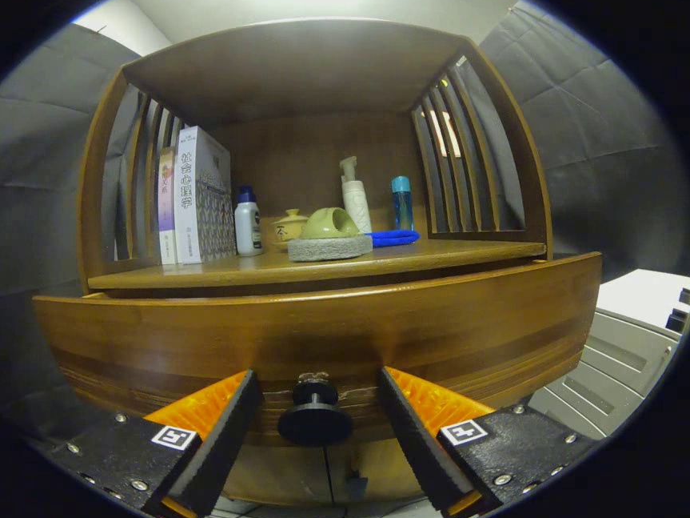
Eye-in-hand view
| depth of the grey sponge near (329, 248) (centimeters) | 25.0 |
| more remote of the pump bottle near (356, 196) and the blue cloth near (394, 238) | pump bottle |
| the blue bottle near (402, 202) depth value (centimeters) | 48.1 |
| distant one of the spot at (393, 402), the small teapot near (289, 225) | small teapot near (289, 225) |
| the spot at (408, 297) distance from viewpoint (centimeters) | 14.9 |
| farther from camera (the white bottle near (248, 224) vs the spot at (313, 127)) | spot at (313, 127) |
| the spot at (219, 134) depth estimate (centimeters) | 51.4 |
| distance from camera to the spot at (385, 144) (centimeters) | 55.6 |
